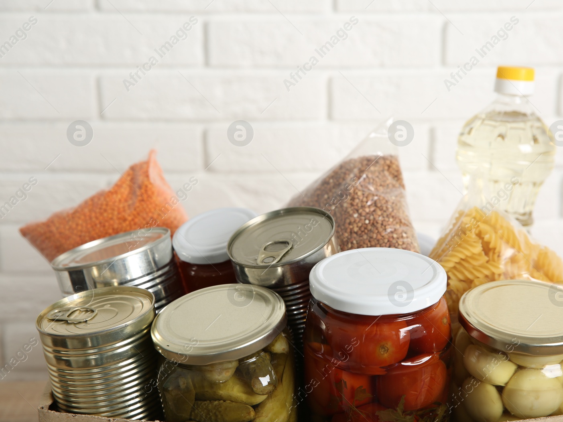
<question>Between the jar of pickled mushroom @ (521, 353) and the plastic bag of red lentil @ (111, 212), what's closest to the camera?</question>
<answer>jar of pickled mushroom</answer>
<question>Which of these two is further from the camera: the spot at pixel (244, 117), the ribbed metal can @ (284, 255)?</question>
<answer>spot at pixel (244, 117)</answer>
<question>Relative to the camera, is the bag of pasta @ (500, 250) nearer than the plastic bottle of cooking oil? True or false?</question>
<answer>True</answer>
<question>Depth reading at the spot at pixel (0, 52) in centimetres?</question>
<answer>66.4</answer>
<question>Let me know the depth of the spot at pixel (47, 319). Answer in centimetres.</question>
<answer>43.6</answer>
